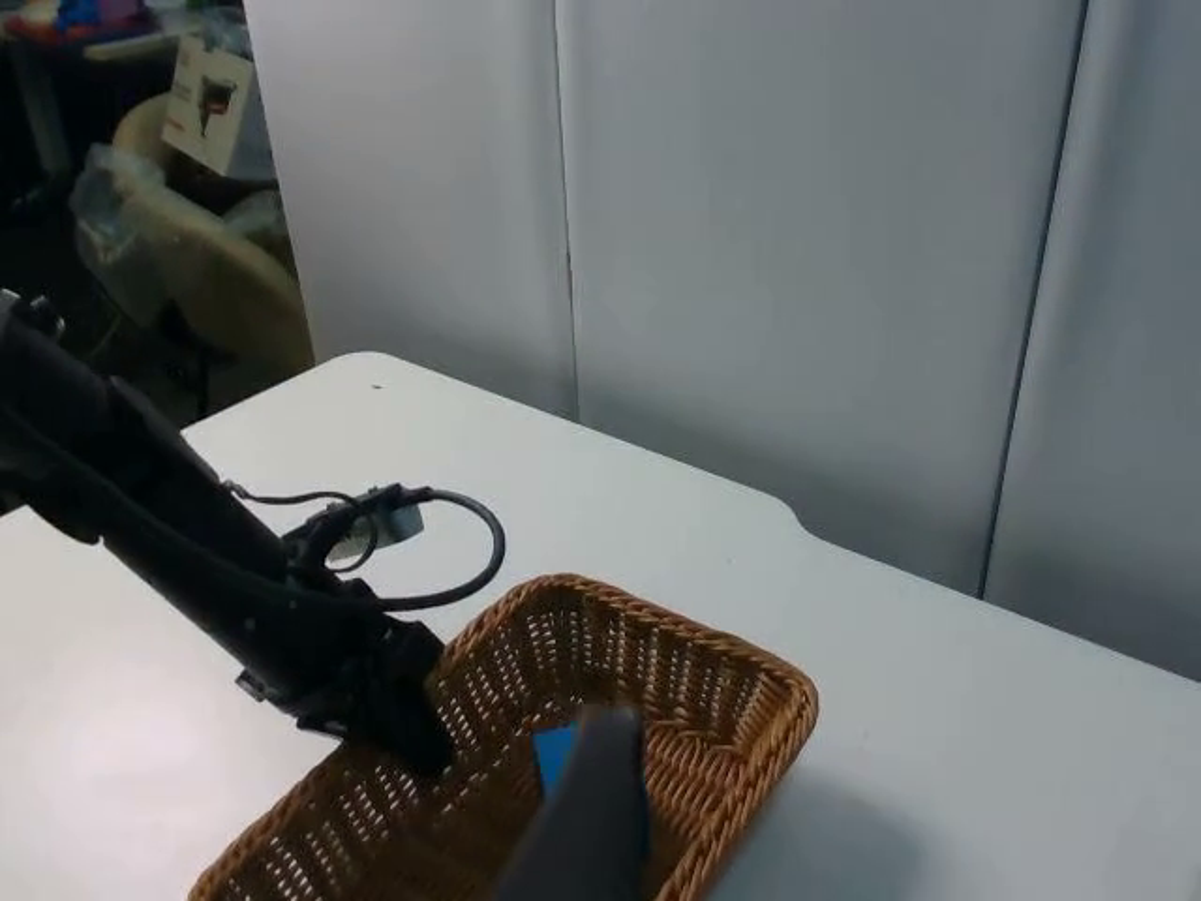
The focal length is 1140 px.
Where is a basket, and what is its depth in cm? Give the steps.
Position in the image: (751, 678)
Edges: (502, 595), (502, 860)
Size in the image = 860 - 595 = 265 px
Real size: about 15.7 cm
Distance = focal length * real size / size in the image = 1140 * 15.7 / 265 = 67.5 cm
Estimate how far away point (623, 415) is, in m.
1.062
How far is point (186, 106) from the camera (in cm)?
216.4
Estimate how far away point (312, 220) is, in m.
1.234
